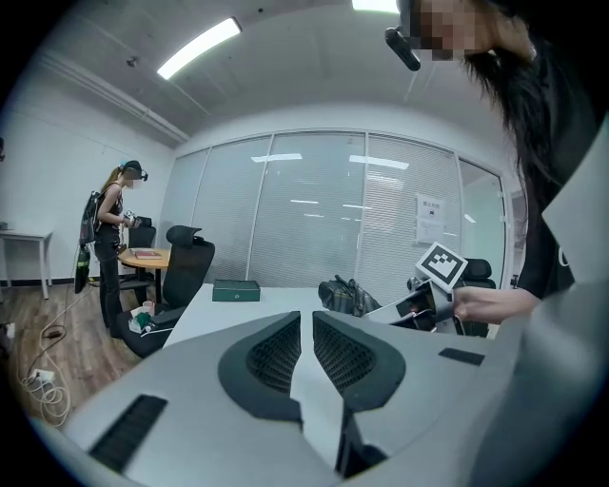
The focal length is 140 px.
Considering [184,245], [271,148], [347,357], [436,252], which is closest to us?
[347,357]

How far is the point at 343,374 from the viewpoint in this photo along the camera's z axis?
0.065 meters

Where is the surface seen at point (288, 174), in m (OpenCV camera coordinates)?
(-0.183, -0.727, 1.421)

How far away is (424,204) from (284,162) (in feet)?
4.940

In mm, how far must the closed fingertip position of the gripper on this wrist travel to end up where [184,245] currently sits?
1037

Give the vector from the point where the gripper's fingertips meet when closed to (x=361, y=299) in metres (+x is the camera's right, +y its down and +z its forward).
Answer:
(0.079, 0.035, 0.101)

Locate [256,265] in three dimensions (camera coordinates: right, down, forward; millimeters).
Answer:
(-519, 234, 1445)

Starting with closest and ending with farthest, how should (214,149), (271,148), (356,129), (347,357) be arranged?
(347,357)
(356,129)
(271,148)
(214,149)

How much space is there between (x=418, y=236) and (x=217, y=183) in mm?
2357

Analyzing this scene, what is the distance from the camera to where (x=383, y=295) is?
1.182 metres

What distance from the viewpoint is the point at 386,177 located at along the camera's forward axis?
3.993ft

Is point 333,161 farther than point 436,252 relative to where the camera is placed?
Yes

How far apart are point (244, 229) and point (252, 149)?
1014mm

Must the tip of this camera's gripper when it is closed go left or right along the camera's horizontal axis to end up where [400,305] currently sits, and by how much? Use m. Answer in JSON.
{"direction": "right", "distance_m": 0.120}

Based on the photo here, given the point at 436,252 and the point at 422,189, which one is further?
the point at 422,189

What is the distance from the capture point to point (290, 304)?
2.433 ft

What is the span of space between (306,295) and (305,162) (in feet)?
4.225

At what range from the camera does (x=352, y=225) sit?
127.2 centimetres

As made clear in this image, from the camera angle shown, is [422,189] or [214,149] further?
[214,149]

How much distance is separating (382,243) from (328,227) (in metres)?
0.509

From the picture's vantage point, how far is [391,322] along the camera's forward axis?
0.528ft

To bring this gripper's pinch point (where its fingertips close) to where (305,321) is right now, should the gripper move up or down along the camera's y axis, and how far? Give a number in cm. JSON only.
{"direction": "down", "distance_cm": 29.2}

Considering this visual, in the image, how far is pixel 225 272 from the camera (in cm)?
151.9

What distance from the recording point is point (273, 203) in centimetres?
143.8

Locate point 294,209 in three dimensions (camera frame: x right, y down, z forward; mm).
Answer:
(-115, -333, 1389)

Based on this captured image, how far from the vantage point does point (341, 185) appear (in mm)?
1308

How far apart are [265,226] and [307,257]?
0.544 meters
